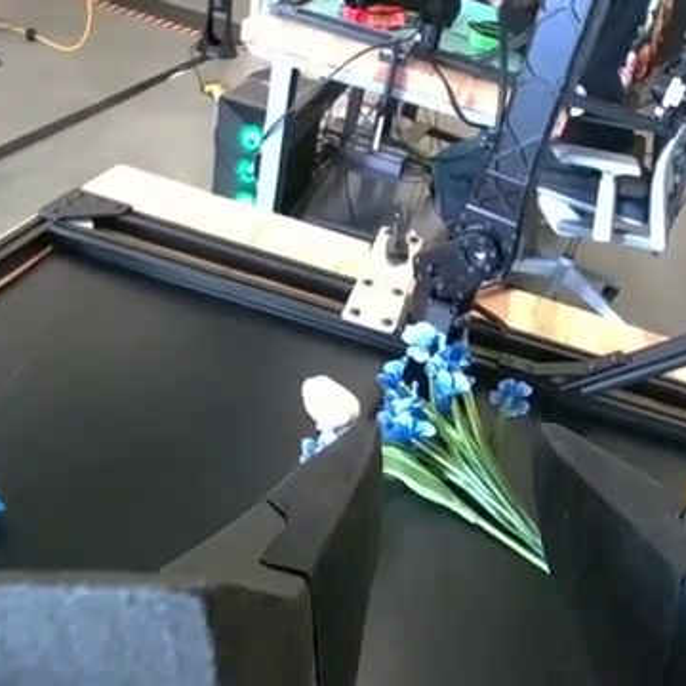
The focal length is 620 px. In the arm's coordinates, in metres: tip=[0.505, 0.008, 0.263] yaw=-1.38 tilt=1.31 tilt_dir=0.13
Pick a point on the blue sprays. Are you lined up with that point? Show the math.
Blue sprays: at (448, 383)
Going straight down, the gripper lands: below the picture
Gap right in the picture ≈ 0.066 m
Gap up in the picture ≈ 0.287 m
Picture right, in the arm's axes = (cos(yaw), sin(yaw)) = (cos(-1.38), sin(-1.38)) = (0.190, -0.982)
Picture up, in the arm's axes = (-sin(yaw), cos(yaw)) = (0.982, 0.190)
Move = gap right · picture right + gap up · picture up = 0.066 · (0.190, -0.982) + 0.287 · (0.982, 0.190) = (0.294, -0.010) m
Goal = tip + move = (0.505, 0.008) + (0.294, -0.010) = (0.799, -0.002) m
Length of the move = √(0.294² + (-0.010)²) = 0.294 m
Lined up (within 0.02 m)? 0.294 ≥ 0.02, so no
